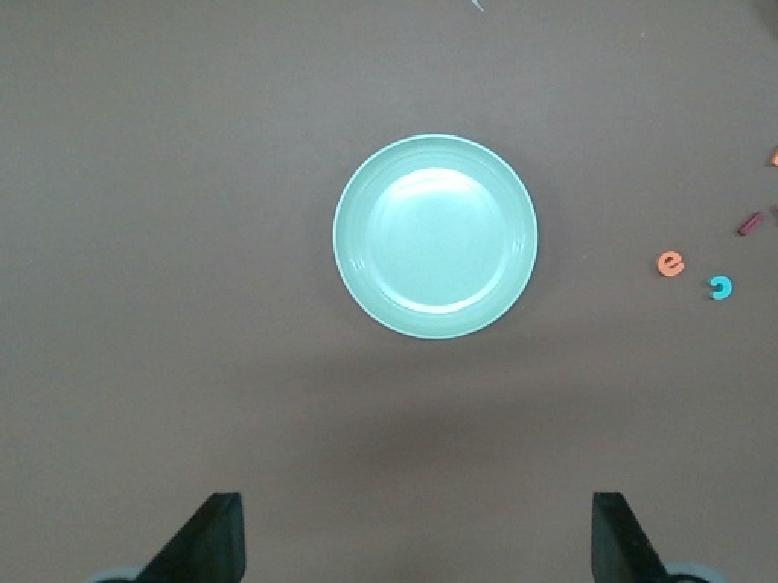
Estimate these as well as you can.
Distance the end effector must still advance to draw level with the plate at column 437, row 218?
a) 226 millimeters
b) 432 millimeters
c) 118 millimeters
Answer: b
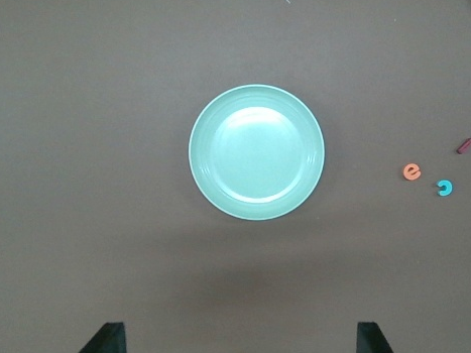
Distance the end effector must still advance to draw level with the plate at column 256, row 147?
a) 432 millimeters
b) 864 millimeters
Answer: a
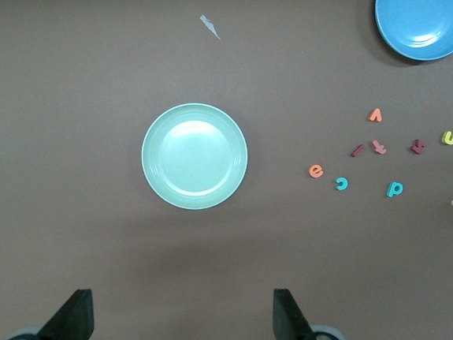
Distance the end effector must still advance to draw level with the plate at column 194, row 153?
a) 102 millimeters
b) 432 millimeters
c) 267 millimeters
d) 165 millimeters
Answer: b
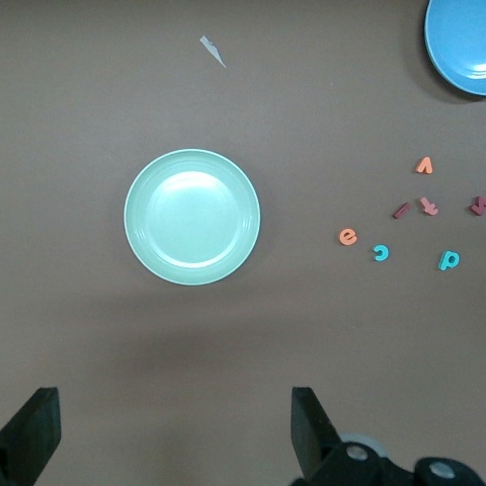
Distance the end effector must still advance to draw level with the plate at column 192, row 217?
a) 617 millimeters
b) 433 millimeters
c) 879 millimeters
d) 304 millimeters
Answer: b
